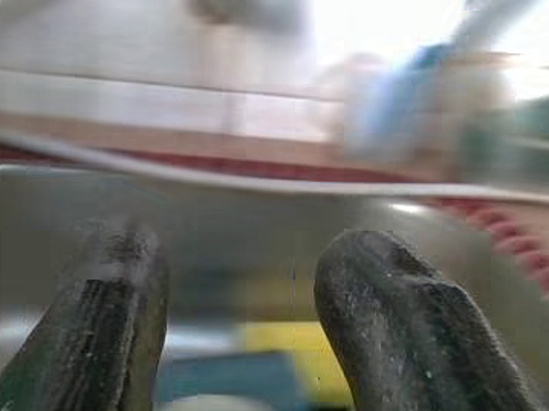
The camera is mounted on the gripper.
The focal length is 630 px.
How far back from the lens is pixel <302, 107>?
51.2 centimeters
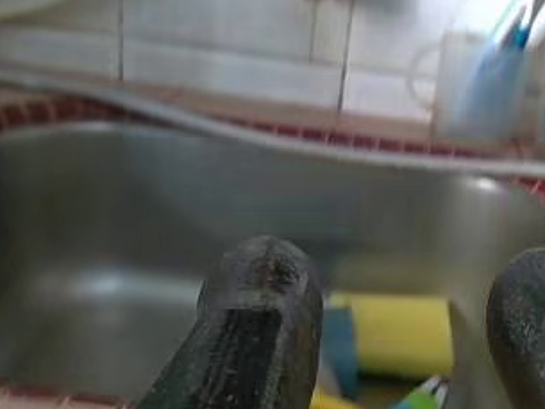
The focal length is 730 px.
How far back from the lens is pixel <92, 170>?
55.3 centimeters
